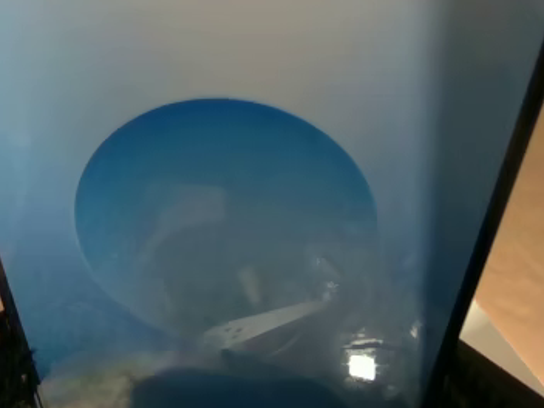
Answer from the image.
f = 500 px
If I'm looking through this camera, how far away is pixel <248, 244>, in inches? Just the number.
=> 3.0
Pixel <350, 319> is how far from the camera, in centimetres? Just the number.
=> 8.2
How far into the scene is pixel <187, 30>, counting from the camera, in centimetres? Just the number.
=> 5.9
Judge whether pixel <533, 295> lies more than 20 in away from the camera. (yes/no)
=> Yes
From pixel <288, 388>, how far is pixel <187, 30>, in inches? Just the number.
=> 2.5
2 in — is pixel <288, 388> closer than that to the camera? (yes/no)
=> No
